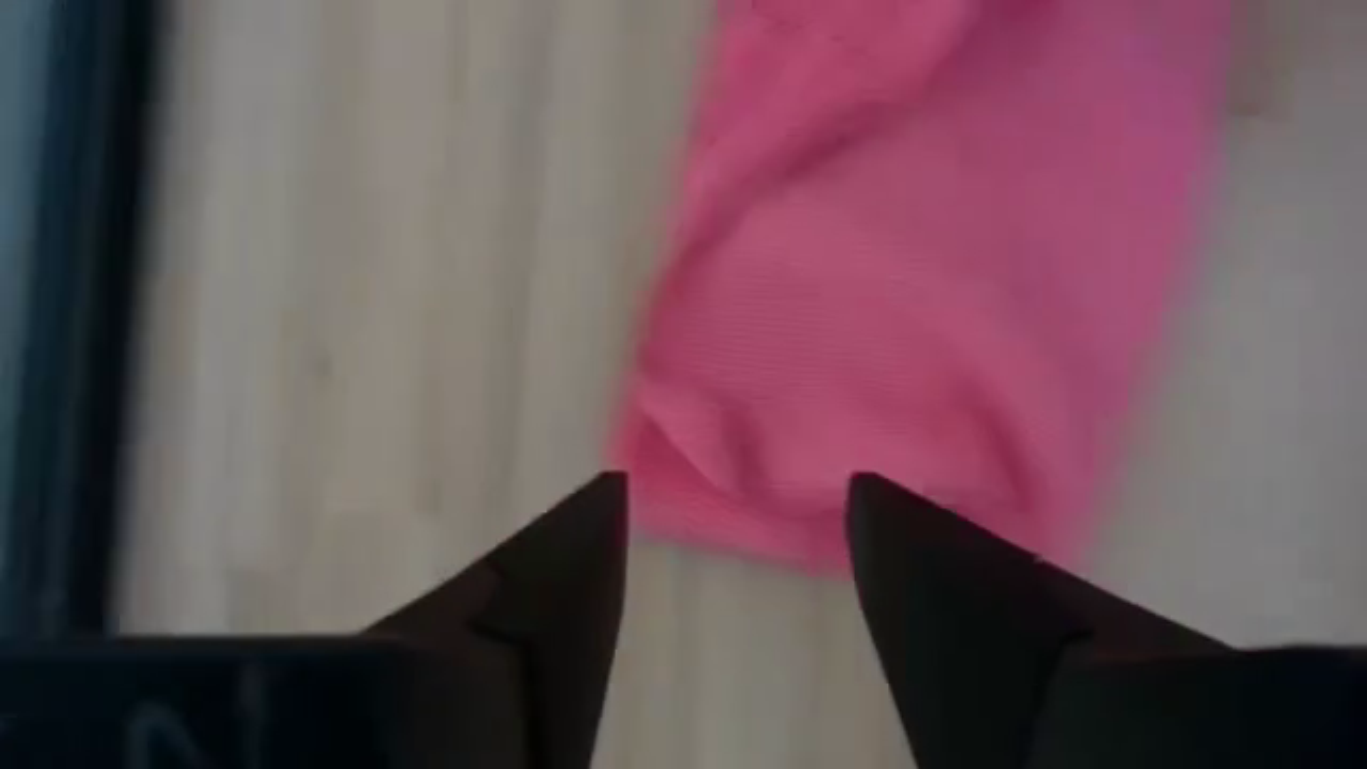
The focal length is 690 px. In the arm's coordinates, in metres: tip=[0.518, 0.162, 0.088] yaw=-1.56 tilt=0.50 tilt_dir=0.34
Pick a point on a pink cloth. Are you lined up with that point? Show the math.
Pink cloth: pixel (951, 150)
Going straight down, the gripper lands at: (778, 496)
Gap right in the picture ≈ 0.049 m
Gap up in the picture ≈ 0.094 m
Picture right, in the arm's axes = (cos(yaw), sin(yaw)) = (cos(-1.56), sin(-1.56)) = (0.011, -1.000)
Picture up, in the arm's axes = (-sin(yaw), cos(yaw)) = (1.000, 0.011)
Move = gap right × picture right + gap up × picture up = 0.049 × (0.011, -1.000) + 0.094 × (1.000, 0.011) = (0.095, -0.048) m
New position = tip + move = (0.518, 0.162) + (0.095, -0.048) = (0.613, 0.114) m
Length of the move = √(0.095² + (-0.048)²) = 0.106 m
Lined up (within 0.02 m)? 0.106 ≥ 0.02, so no
